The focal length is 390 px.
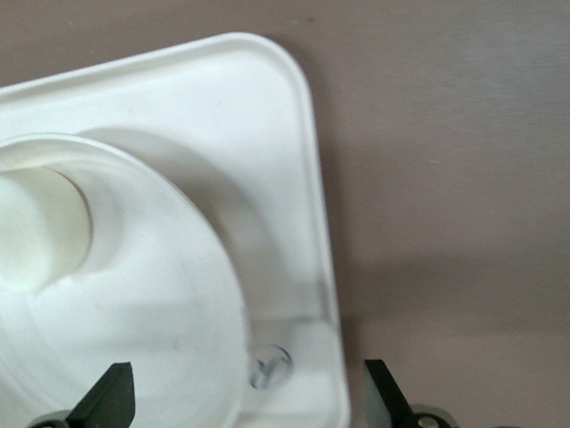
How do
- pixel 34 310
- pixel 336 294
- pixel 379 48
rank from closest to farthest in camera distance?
pixel 379 48 < pixel 336 294 < pixel 34 310

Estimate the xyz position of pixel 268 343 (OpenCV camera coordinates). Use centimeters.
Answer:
(-0.9, 7.2, 21.7)

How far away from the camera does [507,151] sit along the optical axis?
0.178 m

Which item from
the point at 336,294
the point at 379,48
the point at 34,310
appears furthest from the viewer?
the point at 34,310

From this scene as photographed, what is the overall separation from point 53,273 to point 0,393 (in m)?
0.117

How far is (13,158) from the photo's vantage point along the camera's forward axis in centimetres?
22.1

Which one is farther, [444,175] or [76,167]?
[76,167]

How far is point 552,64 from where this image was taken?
16.8 centimetres

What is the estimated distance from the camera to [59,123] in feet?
0.716

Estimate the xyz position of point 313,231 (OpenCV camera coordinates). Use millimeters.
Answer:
(14, 9, 200)

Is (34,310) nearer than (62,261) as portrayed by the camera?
No

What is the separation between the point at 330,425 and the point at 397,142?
0.157 meters

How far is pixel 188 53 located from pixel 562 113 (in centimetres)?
17.0

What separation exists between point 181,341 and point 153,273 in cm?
4.3

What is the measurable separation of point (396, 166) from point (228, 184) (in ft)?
0.276

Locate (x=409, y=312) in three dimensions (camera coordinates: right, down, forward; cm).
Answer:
(6.4, 5.1, 20.1)

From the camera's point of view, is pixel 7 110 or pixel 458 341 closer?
pixel 458 341

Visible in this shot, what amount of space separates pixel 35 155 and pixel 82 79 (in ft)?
0.175

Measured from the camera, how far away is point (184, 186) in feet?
0.687

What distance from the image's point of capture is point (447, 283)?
19.4cm

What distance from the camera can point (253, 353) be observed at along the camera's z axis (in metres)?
0.220

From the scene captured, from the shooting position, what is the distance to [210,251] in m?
0.212

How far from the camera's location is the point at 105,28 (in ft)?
0.670
